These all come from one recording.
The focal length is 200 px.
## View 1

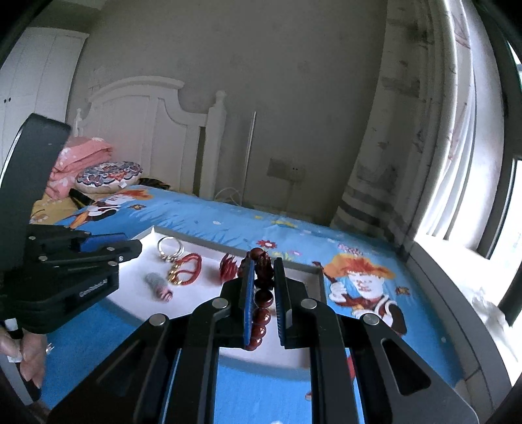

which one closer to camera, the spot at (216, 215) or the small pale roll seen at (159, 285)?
small pale roll seen at (159, 285)
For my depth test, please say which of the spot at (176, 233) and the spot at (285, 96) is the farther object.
spot at (285, 96)
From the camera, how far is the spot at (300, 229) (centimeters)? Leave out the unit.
49.0
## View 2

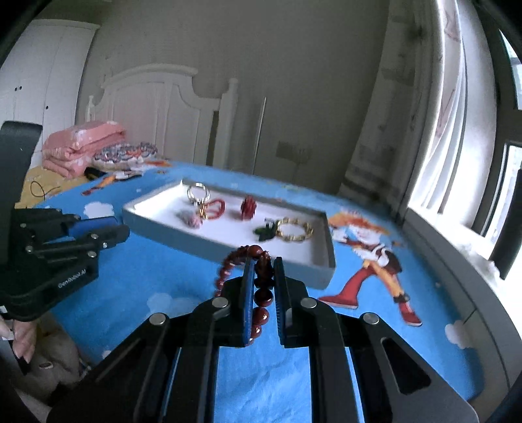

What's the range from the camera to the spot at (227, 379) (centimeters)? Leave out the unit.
11.1
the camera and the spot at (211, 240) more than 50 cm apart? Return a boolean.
false
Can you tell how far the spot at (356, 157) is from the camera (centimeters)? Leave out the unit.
73.5
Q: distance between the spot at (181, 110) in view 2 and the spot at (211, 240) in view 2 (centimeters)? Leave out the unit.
111.3
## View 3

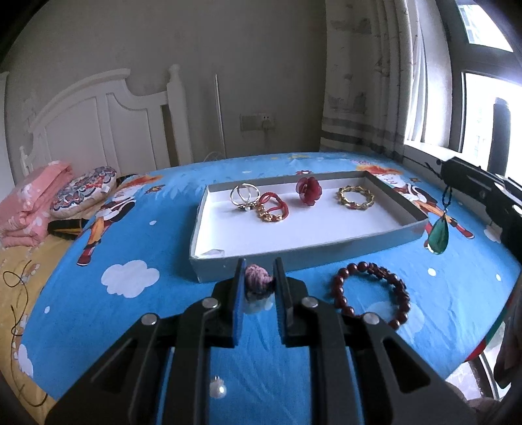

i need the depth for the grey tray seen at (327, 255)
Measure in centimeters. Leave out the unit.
19.1
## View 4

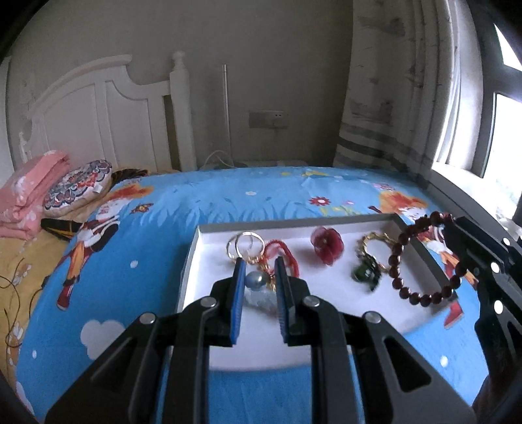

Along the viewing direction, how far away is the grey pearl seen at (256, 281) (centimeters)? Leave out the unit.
12.0
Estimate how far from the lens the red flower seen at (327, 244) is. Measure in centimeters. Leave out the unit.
22.1
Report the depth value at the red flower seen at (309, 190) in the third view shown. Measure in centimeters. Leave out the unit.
29.2
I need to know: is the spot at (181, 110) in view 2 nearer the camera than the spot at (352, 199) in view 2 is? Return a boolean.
false
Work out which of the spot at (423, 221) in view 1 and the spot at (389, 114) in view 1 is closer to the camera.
spot at (423, 221) in view 1
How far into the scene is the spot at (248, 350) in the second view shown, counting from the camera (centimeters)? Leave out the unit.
13.8
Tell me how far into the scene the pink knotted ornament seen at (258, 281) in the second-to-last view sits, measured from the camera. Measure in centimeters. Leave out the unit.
10.1
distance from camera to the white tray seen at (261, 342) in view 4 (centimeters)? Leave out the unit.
15.5
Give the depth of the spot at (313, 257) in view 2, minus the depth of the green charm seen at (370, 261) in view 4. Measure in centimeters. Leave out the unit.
6.0
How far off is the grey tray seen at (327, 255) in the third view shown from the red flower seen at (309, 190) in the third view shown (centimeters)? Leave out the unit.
12.7
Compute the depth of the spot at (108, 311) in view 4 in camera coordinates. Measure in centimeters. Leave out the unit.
16.5
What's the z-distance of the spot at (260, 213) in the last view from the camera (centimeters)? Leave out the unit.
32.6
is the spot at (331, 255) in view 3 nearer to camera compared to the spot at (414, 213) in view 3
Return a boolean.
true
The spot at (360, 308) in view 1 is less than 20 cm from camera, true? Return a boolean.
false
